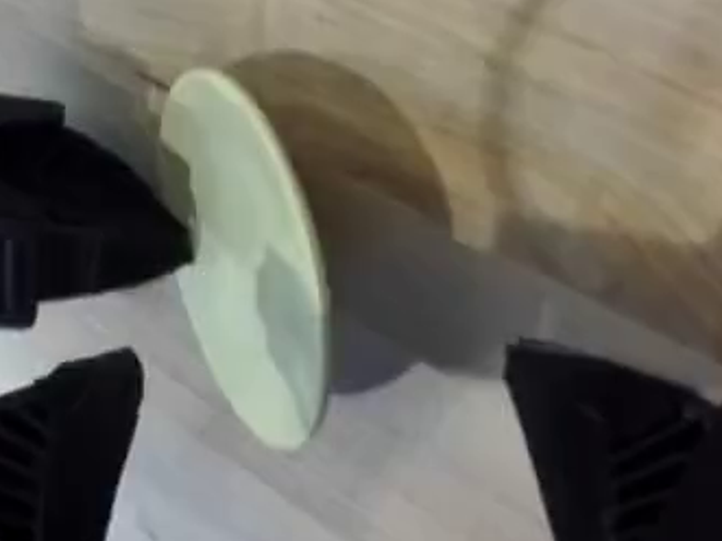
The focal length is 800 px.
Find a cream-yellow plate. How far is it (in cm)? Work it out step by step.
Location: (254, 289)
Endpoints: (205, 70), (289, 447)
Span in the image = sqrt((289 - 205)**2 + (447 - 70)**2) = 386 px
Physical span ~ 11.3 cm
Depth = focal length * physical span / span in the image = 800 * 11.3 / 386 = 23.4 cm
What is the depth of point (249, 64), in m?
0.246
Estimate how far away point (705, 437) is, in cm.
13.9
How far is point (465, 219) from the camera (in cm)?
22.6
